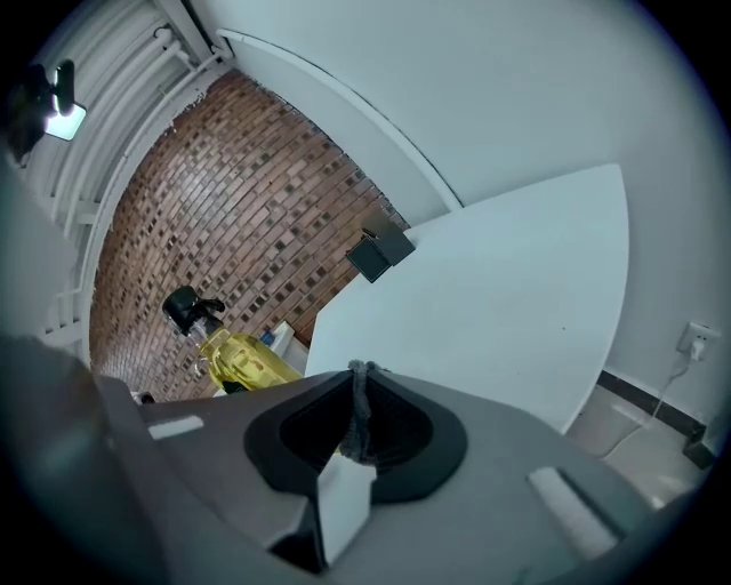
What distance separates the spot at 307,206 from the camera in centimeters? Round it.
76 centimeters
Please tell me the depth of the spot at 486,378 as seen from the camera. Report lengths in centimeters. Round it.
10 centimeters
How much distance separates the camera from the spot at 367,319 in centimeters? Round it.
34 centimeters
Compared with the spot at 274,248, is the spot at 371,323 farther from the camera?
no
What is the Euclidean distance between the spot at 481,371 and the spot at 367,319 in centimeters? Round it.
25 centimeters
Which is closer to where the photo was taken from, the spot at 481,371 or the spot at 303,327?
the spot at 481,371
Estimate the true distance between the spot at 303,327 and the spot at 486,378. Report lengths in centimeters. Round it.
87 centimeters
